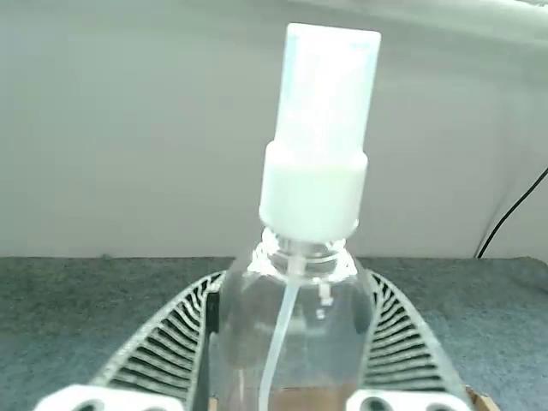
Estimate the depth separation of pixel (235, 96) relative to pixel (308, 342). -> 23.6 cm
How much deeper does pixel (204, 253) sit in the image than pixel (78, 38)? -> 9.7 cm
How far back from the lens is pixel (394, 139)? -> 38.3 cm
depth from camera for pixel (475, 344) -> 32.0 cm
Could you estimate how far pixel (95, 90) is from the camera? -> 31.3 cm
How far apart, point to point, are pixel (394, 139) and pixel (475, 344)? -> 19.8 cm
